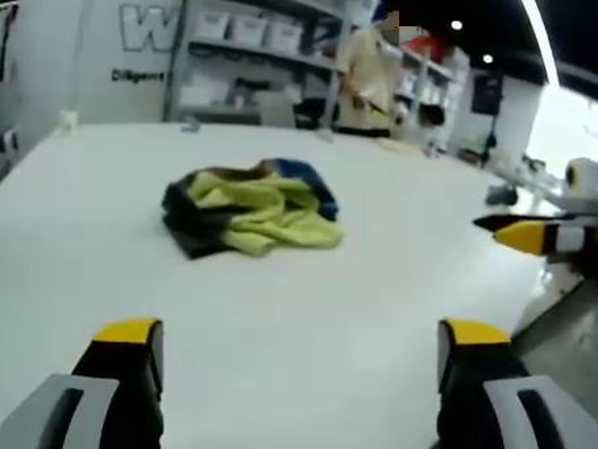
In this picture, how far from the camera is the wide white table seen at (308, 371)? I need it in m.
0.216
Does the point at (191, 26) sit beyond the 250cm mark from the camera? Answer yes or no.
no
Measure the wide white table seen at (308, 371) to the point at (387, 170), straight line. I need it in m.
0.828
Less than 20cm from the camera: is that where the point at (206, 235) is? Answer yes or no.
no
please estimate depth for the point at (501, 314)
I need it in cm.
31.1
